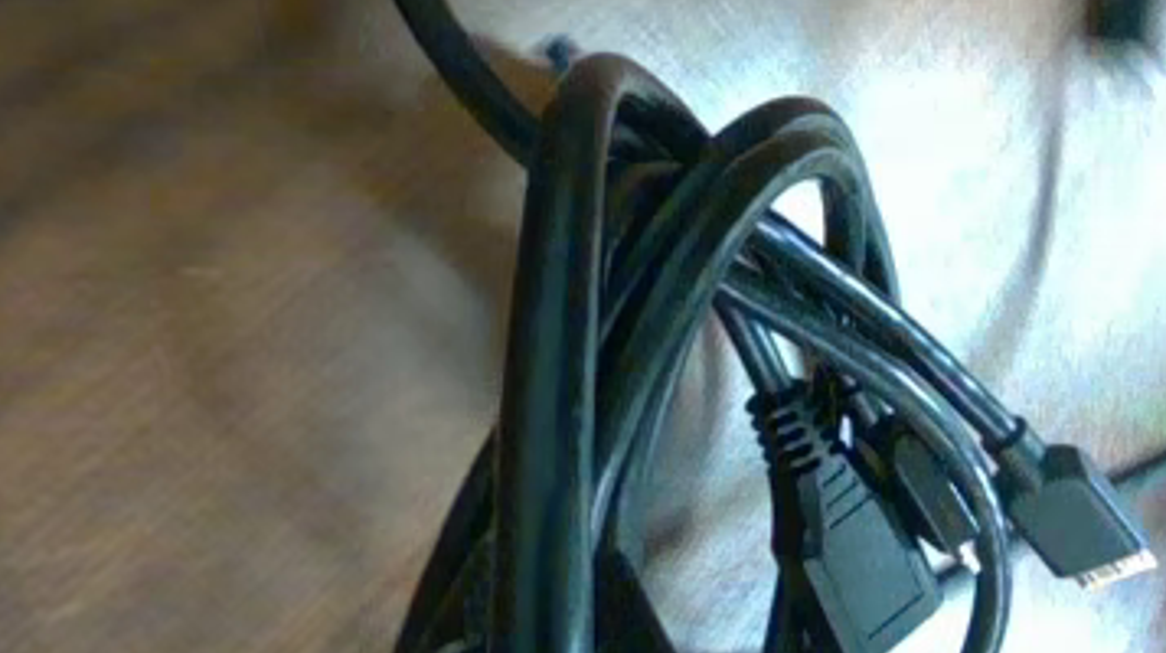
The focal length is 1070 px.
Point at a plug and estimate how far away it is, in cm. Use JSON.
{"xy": [854, 569], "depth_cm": 16.4}
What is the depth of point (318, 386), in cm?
14.3
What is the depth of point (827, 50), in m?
0.204
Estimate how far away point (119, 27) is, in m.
0.125
